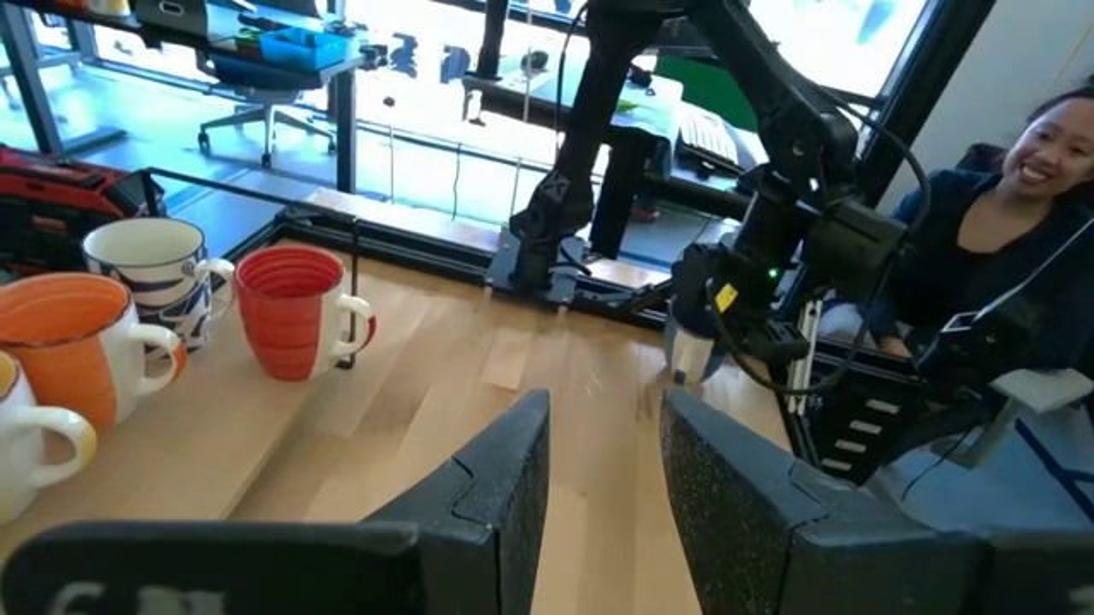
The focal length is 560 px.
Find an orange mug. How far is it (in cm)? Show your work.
Pixel: (77, 357)
Endpoints: (35, 277), (134, 404)
Span in the image = sqrt((134 - 35)^2 + (404 - 277)^2) = 161 px
Actual span ≈ 11.3 cm
Depth = focal length * actual span / span in the image = 560 * 11.3 / 161 = 39.3 cm
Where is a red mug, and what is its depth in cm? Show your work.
Pixel: (291, 275)
Endpoints: (264, 249), (332, 364)
Span in the image = sqrt((332 - 264)^2 + (364 - 249)^2) = 134 px
Actual span ≈ 11.9 cm
Depth = focal length * actual span / span in the image = 560 * 11.9 / 134 = 49.7 cm
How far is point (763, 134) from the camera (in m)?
0.508
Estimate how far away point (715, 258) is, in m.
0.565
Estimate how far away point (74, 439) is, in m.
0.345
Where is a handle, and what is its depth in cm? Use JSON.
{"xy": [146, 333], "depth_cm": 40.3}
